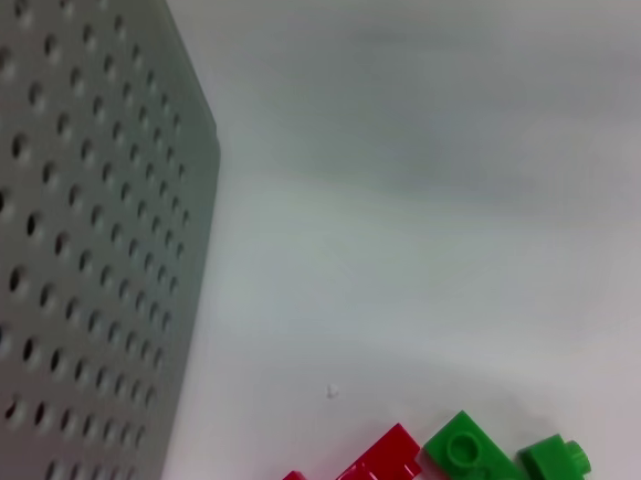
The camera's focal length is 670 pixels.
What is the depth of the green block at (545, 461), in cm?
17.0
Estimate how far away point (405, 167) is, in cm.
23.3
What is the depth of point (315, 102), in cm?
24.8
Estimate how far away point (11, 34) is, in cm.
11.1
